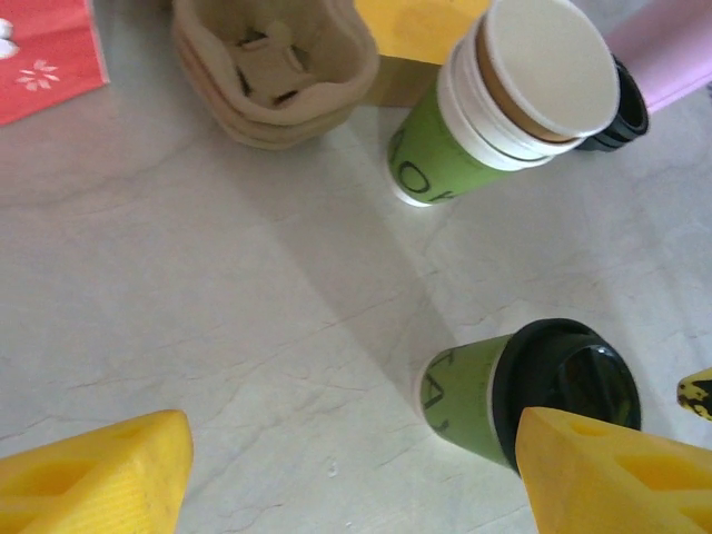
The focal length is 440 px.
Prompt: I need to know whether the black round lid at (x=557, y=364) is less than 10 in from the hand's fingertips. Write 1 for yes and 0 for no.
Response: 1

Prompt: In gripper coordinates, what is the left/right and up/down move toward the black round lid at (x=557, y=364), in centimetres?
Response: 9.7 cm right, 5.8 cm down

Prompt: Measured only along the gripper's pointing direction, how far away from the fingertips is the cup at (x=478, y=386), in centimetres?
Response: 10.7 cm

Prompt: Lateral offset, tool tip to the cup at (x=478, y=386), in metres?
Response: 0.066 m right

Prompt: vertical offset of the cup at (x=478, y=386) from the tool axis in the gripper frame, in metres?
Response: 0.081 m down

